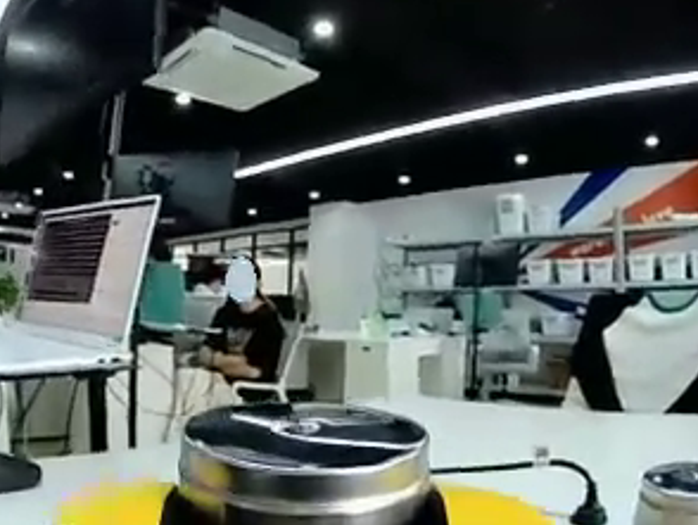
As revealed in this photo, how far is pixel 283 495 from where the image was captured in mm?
82

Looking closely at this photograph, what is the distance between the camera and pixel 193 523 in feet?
0.282

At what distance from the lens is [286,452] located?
9.0 centimetres

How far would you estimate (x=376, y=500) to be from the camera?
3.34 inches

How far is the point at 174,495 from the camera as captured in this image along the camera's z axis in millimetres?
92

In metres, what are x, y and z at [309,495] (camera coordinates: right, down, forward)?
(-0.006, 0.041, 0.082)

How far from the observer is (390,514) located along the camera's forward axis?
0.282ft

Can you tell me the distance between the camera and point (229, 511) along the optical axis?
82mm

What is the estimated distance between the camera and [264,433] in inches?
3.86

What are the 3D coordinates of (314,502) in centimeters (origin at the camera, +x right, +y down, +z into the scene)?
(-0.5, 4.3, 8.2)

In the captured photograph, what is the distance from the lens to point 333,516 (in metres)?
0.082

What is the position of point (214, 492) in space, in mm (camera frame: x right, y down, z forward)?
(-24, 43, 84)
